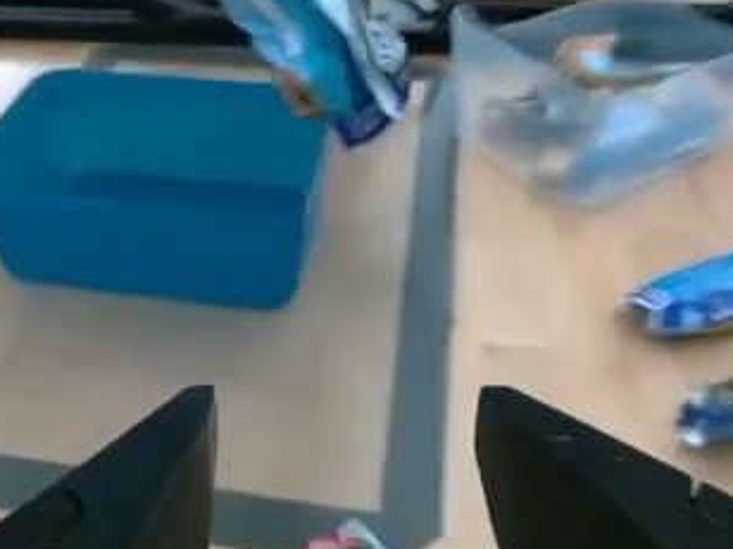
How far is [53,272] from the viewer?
15.84 inches

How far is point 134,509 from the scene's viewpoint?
66 mm

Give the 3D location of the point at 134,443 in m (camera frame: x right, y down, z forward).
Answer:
(-0.025, 0.018, 0.082)

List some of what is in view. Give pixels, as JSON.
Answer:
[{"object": "tray", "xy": [141, 186]}]

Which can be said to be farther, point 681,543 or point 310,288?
point 310,288

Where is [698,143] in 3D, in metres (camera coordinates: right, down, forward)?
(0.207, -0.082, 0.515)

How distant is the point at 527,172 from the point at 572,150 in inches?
1.21

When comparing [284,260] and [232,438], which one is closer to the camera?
[232,438]

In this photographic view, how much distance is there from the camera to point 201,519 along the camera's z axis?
8.8 cm

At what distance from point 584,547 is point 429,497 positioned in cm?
25.8

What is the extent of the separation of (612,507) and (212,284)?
0.340m

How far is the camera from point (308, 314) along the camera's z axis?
0.406 metres

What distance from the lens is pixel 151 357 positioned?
37.7 centimetres

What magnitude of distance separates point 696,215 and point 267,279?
26.2 cm

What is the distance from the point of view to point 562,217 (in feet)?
1.561

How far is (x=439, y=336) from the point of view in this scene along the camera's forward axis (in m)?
0.399

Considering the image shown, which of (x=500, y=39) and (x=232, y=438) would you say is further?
(x=500, y=39)

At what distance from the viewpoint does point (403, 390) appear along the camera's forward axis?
371mm
